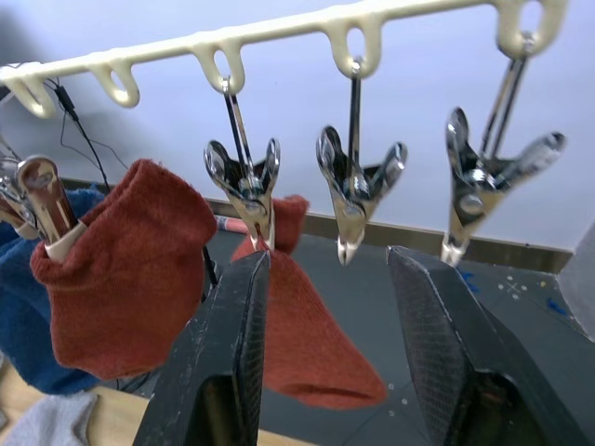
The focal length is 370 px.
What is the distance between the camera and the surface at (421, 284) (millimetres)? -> 79 mm
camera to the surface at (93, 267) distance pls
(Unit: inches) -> 7 in
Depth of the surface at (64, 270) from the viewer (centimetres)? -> 16 cm
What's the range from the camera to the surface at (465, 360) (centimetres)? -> 6 cm
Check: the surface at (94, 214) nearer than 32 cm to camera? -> yes
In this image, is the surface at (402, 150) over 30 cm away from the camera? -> no
